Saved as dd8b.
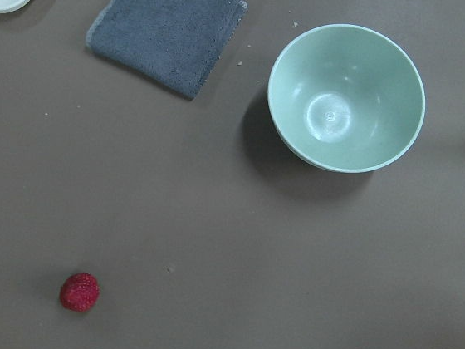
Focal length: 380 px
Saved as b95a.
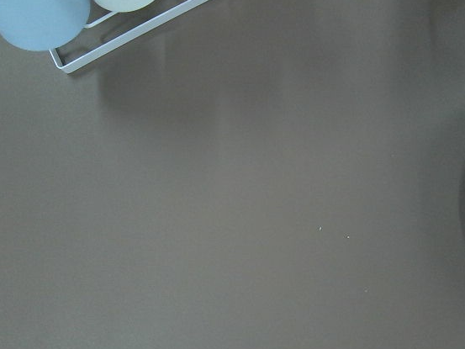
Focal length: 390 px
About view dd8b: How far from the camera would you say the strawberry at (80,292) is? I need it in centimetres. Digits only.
32.0
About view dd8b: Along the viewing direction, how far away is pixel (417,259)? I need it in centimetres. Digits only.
35.6
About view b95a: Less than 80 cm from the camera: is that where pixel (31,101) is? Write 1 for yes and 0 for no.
1
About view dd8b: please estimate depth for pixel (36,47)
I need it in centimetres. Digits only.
39.1
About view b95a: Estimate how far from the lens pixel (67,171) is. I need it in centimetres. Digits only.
39.6
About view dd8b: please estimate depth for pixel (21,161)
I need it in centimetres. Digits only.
36.9
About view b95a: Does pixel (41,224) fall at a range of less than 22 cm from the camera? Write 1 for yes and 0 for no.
0
